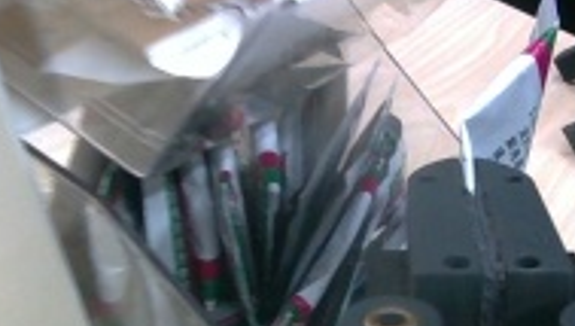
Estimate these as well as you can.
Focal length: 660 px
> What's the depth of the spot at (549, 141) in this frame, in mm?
420mm
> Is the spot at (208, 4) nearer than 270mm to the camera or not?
yes
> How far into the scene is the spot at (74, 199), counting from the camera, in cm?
18.4cm
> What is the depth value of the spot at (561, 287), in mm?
75mm
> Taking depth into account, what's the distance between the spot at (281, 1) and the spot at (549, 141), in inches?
13.3in
